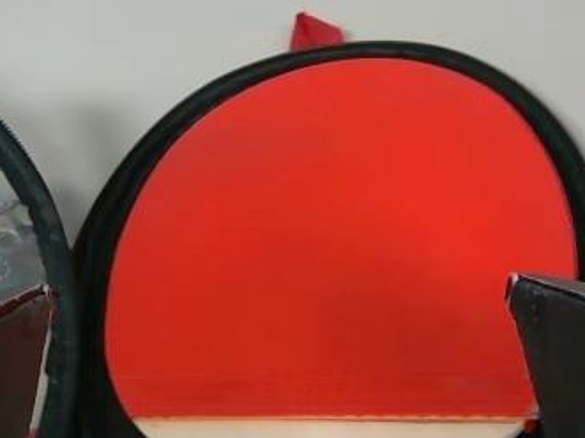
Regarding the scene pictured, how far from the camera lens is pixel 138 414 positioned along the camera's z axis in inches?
7.93

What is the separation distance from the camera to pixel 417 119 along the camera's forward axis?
240 millimetres

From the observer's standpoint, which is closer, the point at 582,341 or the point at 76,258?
the point at 582,341

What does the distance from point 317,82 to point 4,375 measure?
0.19m

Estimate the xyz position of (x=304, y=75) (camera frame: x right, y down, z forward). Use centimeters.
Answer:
(0.4, -5.3, 26.0)

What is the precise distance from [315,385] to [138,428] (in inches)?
2.09

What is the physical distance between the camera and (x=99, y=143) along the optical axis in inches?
11.31

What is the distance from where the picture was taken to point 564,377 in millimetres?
93

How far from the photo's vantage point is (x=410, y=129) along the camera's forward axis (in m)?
0.24

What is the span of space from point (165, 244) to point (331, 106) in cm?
7.6

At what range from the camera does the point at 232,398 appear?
7.84 inches

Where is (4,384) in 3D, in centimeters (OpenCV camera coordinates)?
(-3.4, 2.0, 8.0)

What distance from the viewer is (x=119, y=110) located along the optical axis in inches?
11.70

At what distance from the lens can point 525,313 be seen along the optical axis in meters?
0.10

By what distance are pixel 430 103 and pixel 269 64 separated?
0.209ft

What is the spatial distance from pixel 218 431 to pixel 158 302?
0.05m

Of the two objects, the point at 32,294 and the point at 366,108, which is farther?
the point at 366,108

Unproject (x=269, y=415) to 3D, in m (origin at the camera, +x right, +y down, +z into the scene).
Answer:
(-0.007, 0.055, 0.194)

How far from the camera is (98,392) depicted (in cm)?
20.6
